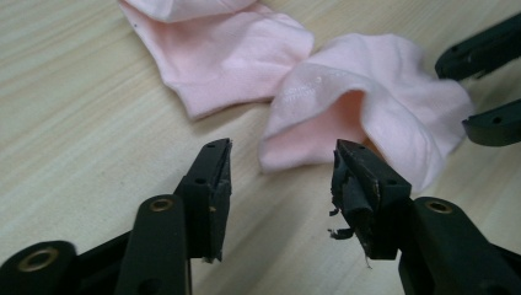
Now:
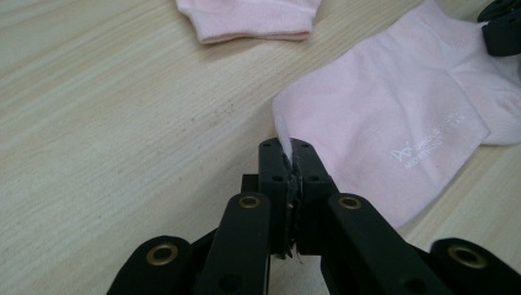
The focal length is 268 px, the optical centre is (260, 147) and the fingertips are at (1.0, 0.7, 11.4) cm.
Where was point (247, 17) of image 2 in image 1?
[236, 86]
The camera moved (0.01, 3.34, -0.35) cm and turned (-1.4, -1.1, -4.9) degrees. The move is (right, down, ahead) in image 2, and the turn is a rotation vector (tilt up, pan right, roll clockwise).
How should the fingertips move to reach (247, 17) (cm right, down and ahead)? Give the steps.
Match in image 1: (236, 86)
Lens distortion: small
Corrected for the turn = (236, 86) rotated by (1.4, 1.1, 4.9) degrees = (247, 78)
Disparity in y = 78 - 17 = 61 px
Pixels from centre = 78 - 147 = -69 px
Depth = (focal length · move down - pixels from centre · move ahead) / disparity = (268 · 3.34 - (-69) · (-0.35)) / 61 = (895.12 - 24.15) / 61 = 870.97 / 61 = 14.3 cm
Right of the camera = (x - centre x) · depth / focal length = (247 - 260) · 14.3 / 268 = -0.7 cm
Down from the camera = (y - centre y) · depth / focal length = (17 - 147) · 14.3 / 268 = -6.9 cm
Offset = (right, down, depth) - fingertips = (-0.7, -6.9, 14.3) - (1.0, 0.7, 11.4) = (-1.7, -7.6, 2.9) cm
Between the fingers? no
